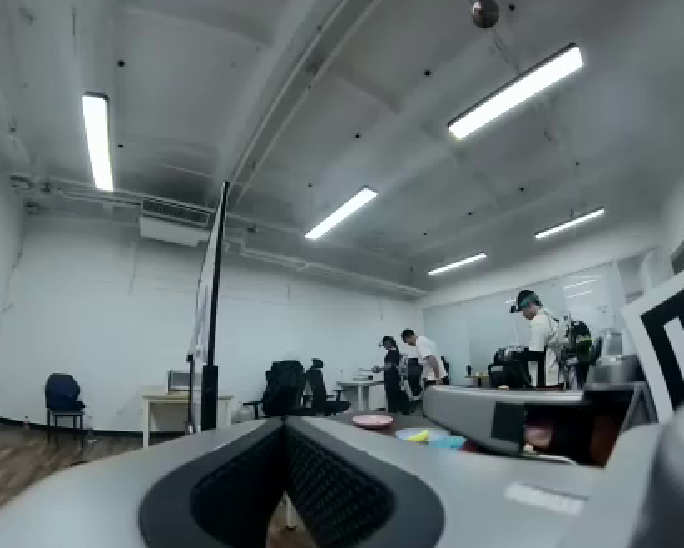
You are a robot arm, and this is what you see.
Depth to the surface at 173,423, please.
That's 247 centimetres.
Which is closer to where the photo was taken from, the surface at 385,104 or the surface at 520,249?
The surface at 385,104 is nearer.
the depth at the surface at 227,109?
It's about 207 centimetres away.
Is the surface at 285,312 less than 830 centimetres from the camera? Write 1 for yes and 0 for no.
1
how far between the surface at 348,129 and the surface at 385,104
That's roughly 49 centimetres.
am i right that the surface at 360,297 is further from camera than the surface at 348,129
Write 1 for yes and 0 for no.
1
